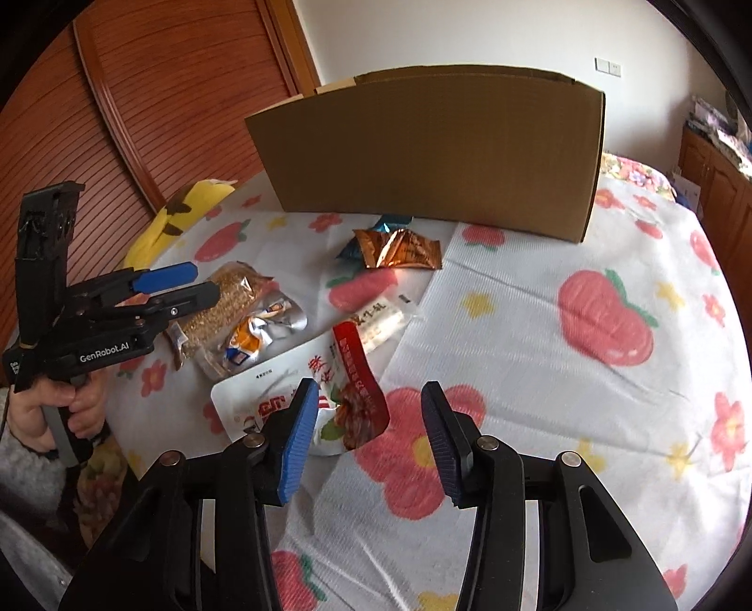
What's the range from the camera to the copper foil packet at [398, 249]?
0.196 m.
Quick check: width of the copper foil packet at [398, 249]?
0.026 m.
